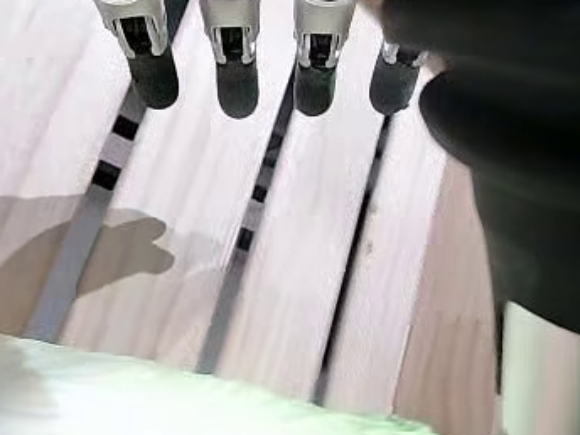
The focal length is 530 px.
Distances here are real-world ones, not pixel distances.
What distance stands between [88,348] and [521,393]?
18.1 centimetres

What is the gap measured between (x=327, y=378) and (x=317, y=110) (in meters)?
0.175

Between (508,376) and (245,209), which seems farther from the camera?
(245,209)

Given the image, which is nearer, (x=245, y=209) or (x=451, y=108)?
(x=451, y=108)

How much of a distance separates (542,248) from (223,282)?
0.661 ft

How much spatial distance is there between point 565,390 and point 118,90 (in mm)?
199

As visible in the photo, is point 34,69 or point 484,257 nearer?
point 34,69

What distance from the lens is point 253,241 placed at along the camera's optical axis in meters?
0.264

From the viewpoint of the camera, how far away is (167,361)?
0.782 ft

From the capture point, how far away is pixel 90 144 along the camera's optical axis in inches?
8.42

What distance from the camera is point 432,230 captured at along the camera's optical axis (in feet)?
1.133

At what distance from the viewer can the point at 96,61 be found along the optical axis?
0.708ft

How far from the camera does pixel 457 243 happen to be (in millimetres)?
335

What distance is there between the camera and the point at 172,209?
237mm

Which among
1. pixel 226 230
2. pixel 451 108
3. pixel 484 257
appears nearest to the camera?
pixel 451 108

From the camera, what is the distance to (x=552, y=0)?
5.0 centimetres

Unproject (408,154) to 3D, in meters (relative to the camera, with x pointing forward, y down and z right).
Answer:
(0.336, -0.040, 0.075)

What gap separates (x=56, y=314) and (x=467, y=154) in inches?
7.39

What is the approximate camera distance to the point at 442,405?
300 mm

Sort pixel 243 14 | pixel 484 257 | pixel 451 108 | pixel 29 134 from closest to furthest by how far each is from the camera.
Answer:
pixel 451 108 → pixel 243 14 → pixel 29 134 → pixel 484 257

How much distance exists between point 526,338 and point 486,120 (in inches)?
1.30

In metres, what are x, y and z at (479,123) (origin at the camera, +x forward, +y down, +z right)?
(0.063, -0.011, 0.022)

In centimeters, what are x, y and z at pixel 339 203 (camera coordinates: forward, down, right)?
(29.9, -0.8, 2.8)
